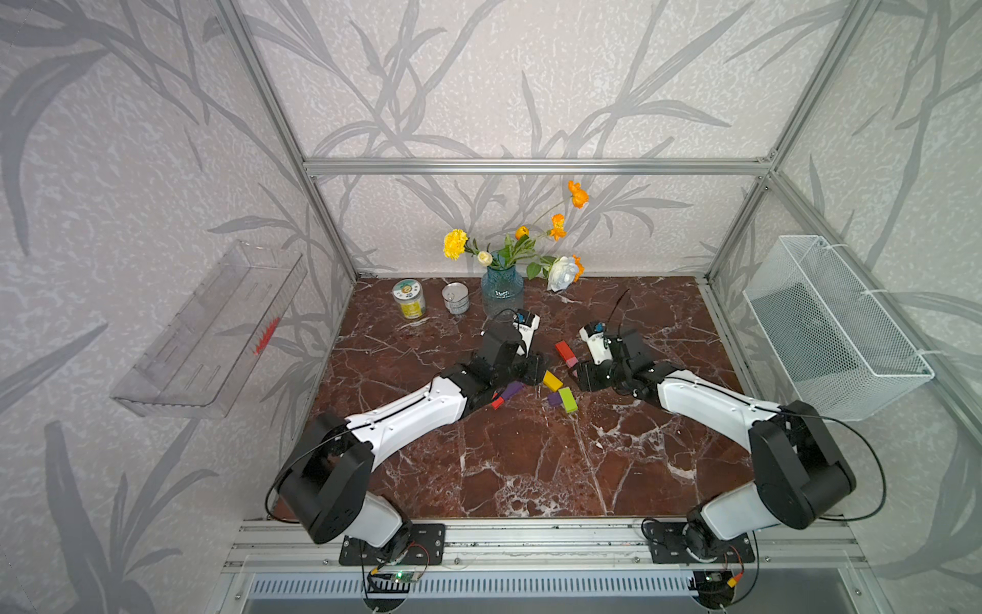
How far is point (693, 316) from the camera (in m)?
1.135
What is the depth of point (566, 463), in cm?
85.7
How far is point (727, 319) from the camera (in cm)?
117.6
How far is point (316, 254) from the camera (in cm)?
107.0
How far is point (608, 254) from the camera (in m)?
1.219
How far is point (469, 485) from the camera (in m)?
0.826
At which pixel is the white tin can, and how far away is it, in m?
(455, 293), 1.107 m
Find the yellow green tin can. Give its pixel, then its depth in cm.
(410, 293), 107.0 cm
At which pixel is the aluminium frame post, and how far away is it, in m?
(329, 225), 1.080 m
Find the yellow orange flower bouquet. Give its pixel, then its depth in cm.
(561, 271), 85.1 cm
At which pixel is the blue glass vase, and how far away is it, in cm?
(503, 289), 103.7 cm
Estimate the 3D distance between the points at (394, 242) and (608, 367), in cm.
76.7
